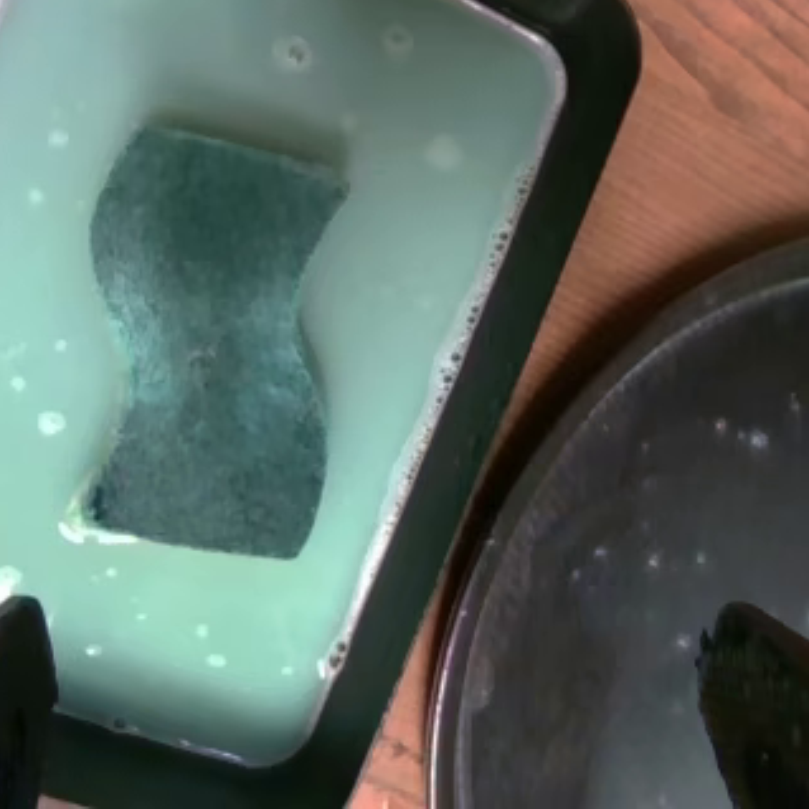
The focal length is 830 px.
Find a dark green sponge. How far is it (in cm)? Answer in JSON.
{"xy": [216, 209], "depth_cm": 22.5}
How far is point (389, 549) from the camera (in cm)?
26.9
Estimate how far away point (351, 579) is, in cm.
26.7
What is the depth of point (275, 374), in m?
0.236
